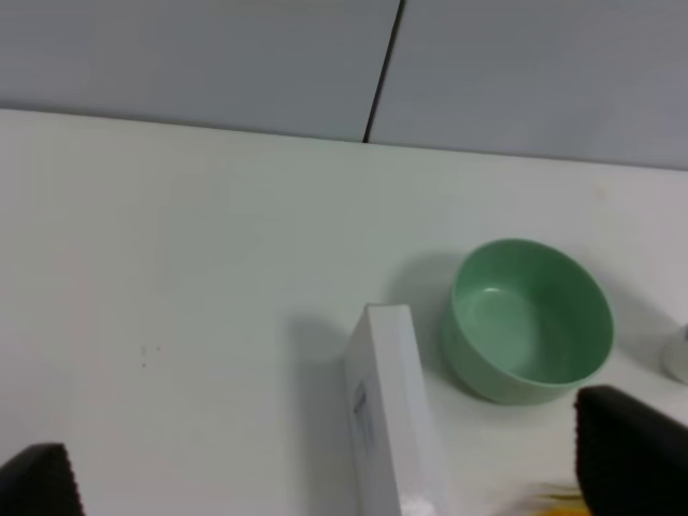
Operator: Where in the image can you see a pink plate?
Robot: Not in frame
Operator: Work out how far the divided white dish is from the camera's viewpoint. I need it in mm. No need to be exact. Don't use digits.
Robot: Divided white dish not visible
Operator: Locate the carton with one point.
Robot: (392, 420)
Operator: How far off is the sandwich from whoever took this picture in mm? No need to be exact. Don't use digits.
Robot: Not in view
